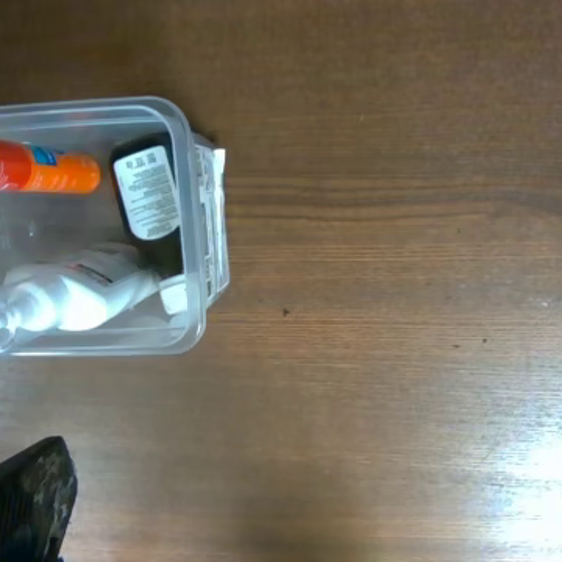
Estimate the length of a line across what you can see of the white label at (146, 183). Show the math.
Physical size ~ 5.4 cm
Edge pixels: (138, 153), (161, 236)
Apparent size = sqrt((161 - 138)**2 + (236 - 153)**2) = 86 px
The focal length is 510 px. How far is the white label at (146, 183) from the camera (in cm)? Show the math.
Depth = focal length * physical size / apparent size = 510 * 5.4 / 86 = 32.0 cm
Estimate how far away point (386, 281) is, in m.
0.35
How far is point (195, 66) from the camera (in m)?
0.34
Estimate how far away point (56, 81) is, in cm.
35.4
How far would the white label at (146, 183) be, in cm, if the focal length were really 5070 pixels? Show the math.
Depth = focal length * physical size / apparent size = 5070 * 5.4 / 86 = 318.3 cm
